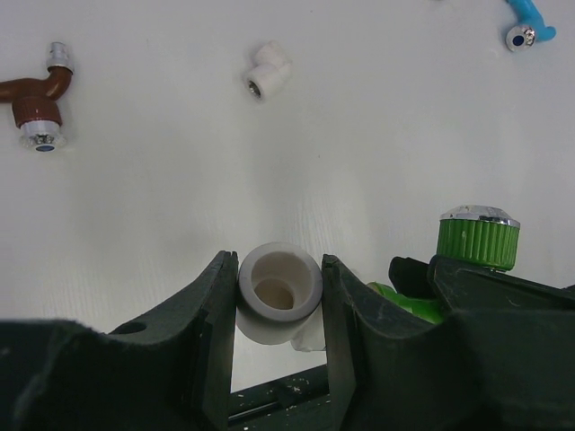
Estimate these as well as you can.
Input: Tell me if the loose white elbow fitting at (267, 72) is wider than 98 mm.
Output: no
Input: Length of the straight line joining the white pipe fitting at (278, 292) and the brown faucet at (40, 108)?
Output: 316 mm
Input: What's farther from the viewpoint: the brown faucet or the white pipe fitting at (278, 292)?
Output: the brown faucet
